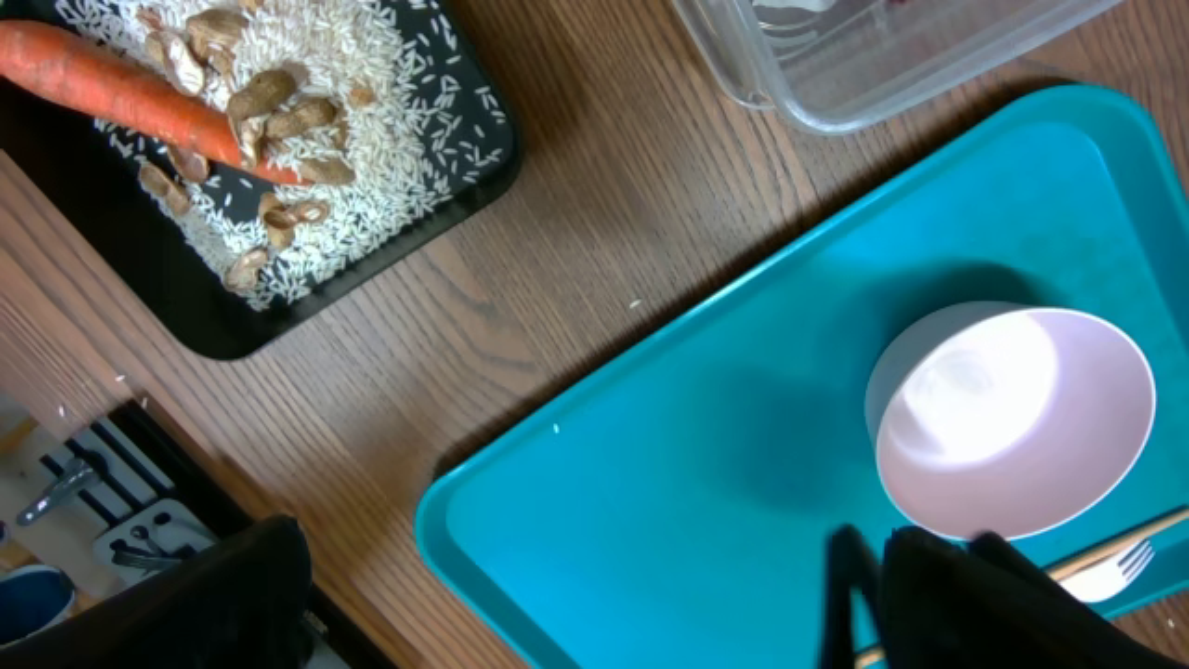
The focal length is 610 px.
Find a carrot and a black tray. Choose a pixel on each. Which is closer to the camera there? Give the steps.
Carrot: at (77, 75), depth ≈ 24.7 cm
Black tray: at (51, 140), depth ≈ 27.3 cm
Compare the depths: 24.7 < 27.3
Closer: carrot
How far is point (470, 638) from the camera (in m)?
0.390
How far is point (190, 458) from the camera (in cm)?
34.3
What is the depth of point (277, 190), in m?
0.283
